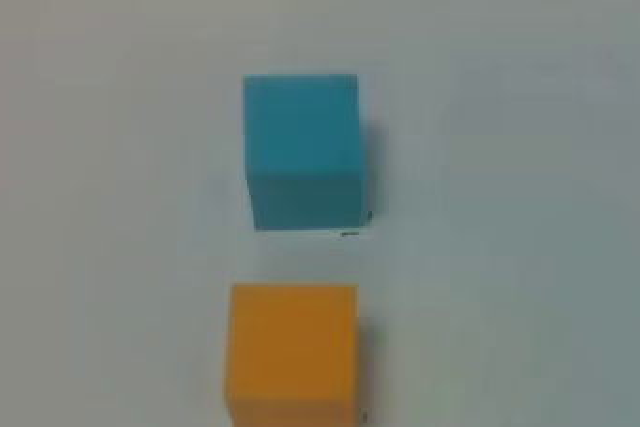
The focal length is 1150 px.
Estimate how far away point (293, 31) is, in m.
0.474
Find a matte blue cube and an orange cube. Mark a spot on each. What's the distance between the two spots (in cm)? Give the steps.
Matte blue cube: at (304, 148), depth: about 39.9 cm
Orange cube: at (291, 333), depth: about 36.6 cm
Difference across the image: about 6.4 cm
Depth difference = 39.9 - 36.6 = 3.3 cm
Total distance = sqrt(difference across the image^2 + depth difference^2) = sqrt(6.4^2 + 3.3^2) = 7.2 cm
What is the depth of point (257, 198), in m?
0.409
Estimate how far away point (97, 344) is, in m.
0.404
